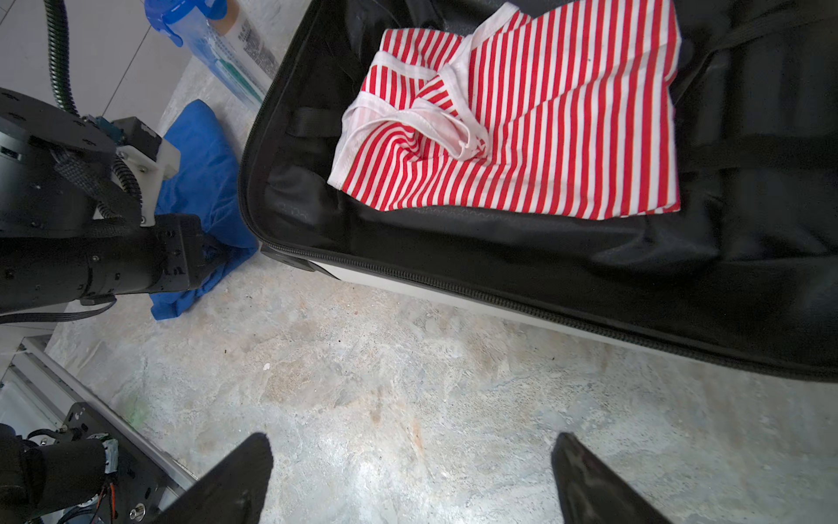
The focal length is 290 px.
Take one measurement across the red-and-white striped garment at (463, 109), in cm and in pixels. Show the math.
True size: about 24.7 cm
Endpoints: (348, 109), (672, 109)
Apparent size = 672 - 348 = 324 px
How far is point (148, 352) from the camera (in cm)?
39.1
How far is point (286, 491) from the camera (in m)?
0.283
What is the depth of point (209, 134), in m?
0.421
